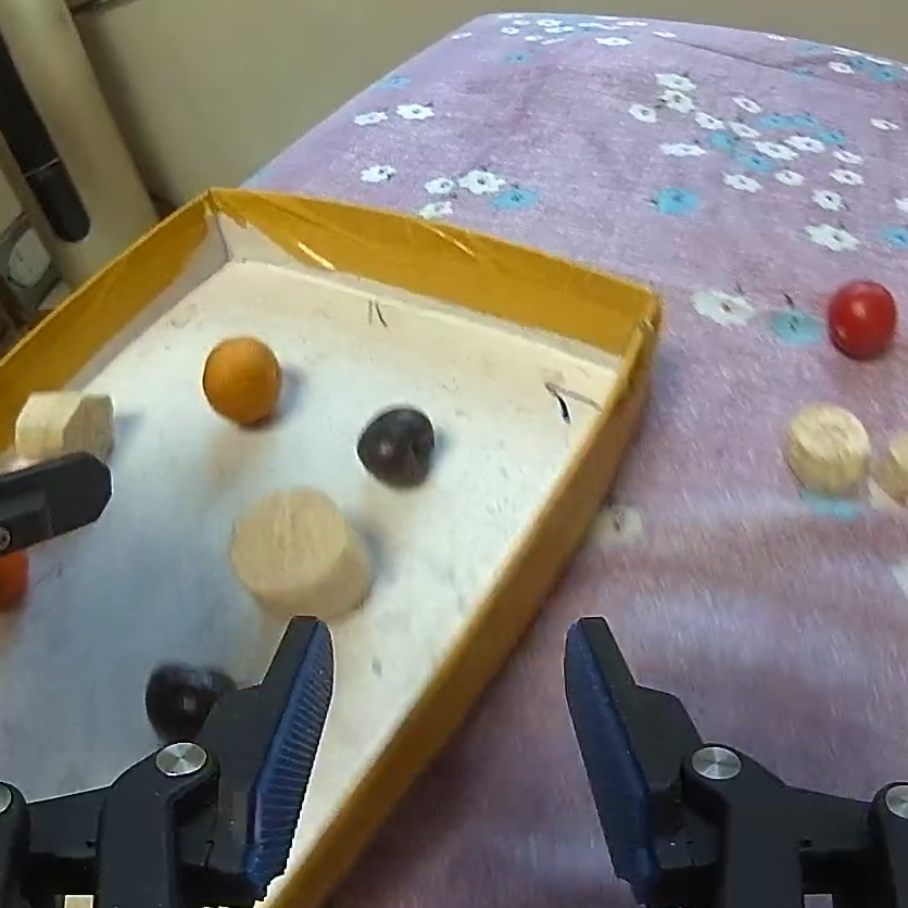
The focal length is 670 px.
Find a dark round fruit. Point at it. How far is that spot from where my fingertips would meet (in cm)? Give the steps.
Where the fingertips would meet: at (446, 644), depth ≈ 12.9 cm
Dark round fruit: at (394, 449), depth ≈ 21.3 cm
Forward = object depth − fingertip depth = 21.3 − 12.9 = 8.4 cm
Right of the fingertips ≈ -1.6 cm
Down from the fingertips ≈ -4.0 cm
Total distance = √(forward² + right² + down²) = √(8.4² + (-1.6)² + (-4.0)²) = 9.4 cm
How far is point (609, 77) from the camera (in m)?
0.40
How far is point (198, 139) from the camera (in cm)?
167.9
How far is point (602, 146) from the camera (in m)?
0.36
